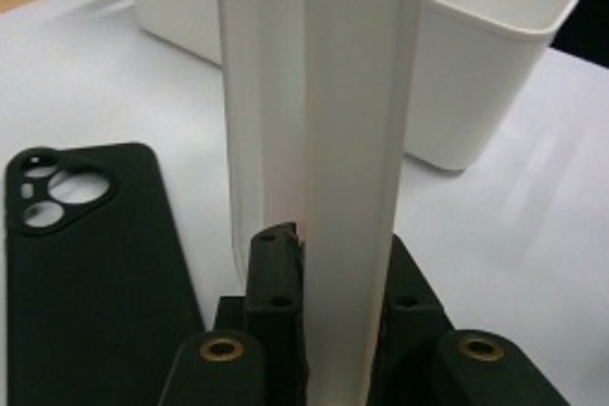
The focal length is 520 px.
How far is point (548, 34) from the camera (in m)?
0.243
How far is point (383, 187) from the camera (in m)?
0.063
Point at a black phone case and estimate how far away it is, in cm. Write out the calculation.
Location: (106, 316)
Opposite edges: (9, 291), (193, 289)
Span in pixels = √((193 − 9)² + (291 − 289)²) = 184 px
Actual span ≈ 7.6 cm
Depth = focal length × actual span / span in pixels = 520 × 7.6 / 184 = 21.5 cm
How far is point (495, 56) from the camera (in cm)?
25.3
